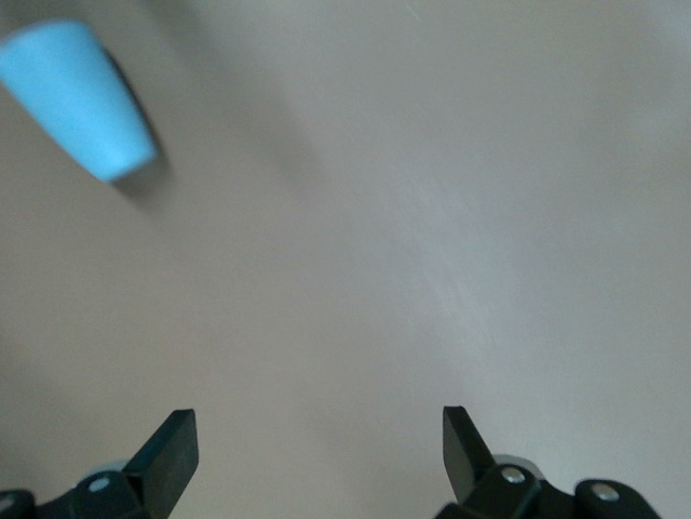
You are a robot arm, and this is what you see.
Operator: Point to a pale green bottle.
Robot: I can't spot any pale green bottle.
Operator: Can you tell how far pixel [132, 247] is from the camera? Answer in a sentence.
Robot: It's about 41.0 cm away.
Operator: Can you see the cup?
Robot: Yes.
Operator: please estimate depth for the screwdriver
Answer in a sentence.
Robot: I can't spot any screwdriver.
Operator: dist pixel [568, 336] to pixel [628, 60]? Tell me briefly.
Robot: ~27.5 cm
